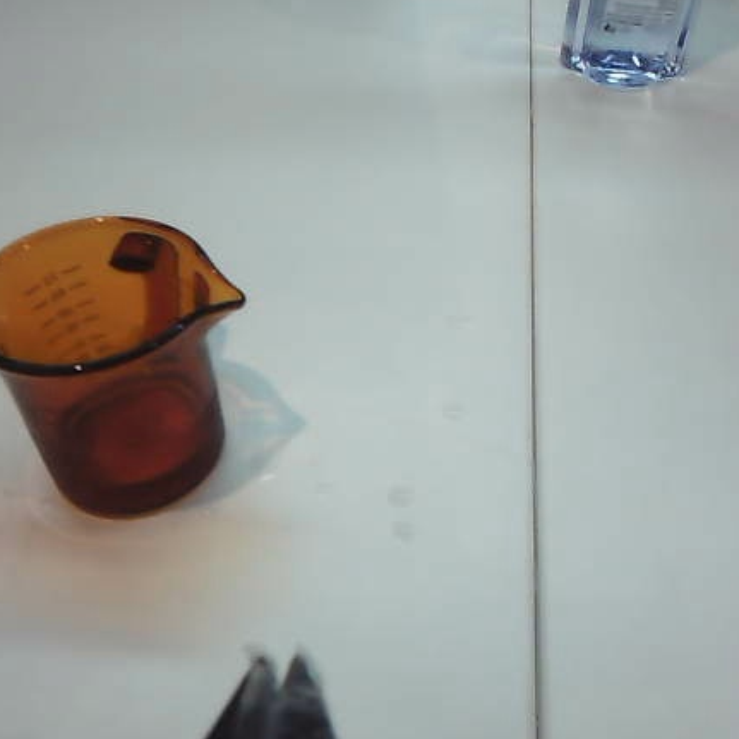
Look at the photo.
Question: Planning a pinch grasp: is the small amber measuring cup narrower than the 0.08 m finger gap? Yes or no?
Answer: yes

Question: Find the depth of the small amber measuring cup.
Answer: The camera is 0.220 m from the small amber measuring cup.

